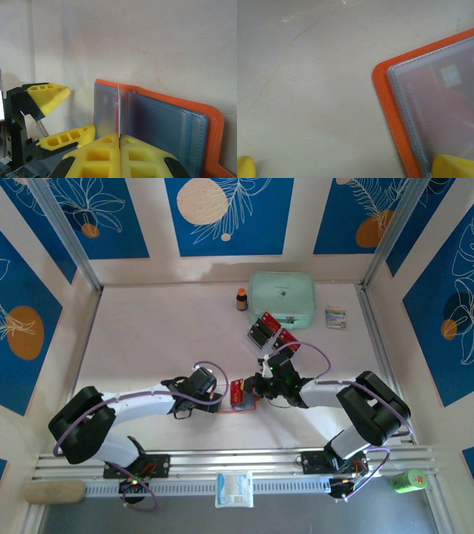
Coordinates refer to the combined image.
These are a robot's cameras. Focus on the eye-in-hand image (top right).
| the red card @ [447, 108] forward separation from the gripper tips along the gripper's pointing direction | 20 millimetres. |
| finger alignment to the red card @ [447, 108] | Right 61 millimetres; up 23 millimetres. |
